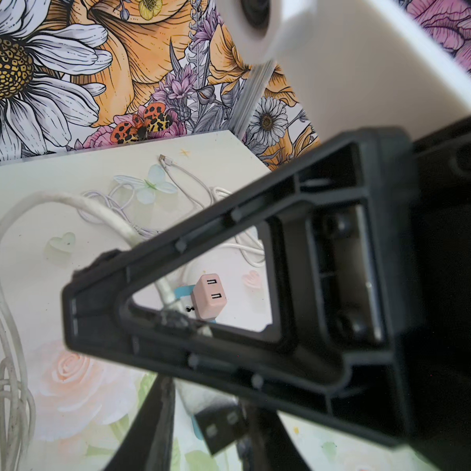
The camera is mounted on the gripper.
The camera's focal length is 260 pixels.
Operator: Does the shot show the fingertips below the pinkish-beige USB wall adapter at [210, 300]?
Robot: Yes
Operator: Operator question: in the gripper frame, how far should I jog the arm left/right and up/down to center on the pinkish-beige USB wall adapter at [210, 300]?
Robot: 2 millimeters to the right / 126 millimeters down
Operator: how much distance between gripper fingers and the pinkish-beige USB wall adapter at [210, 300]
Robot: Approx. 221 millimeters
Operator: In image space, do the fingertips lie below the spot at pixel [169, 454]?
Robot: No
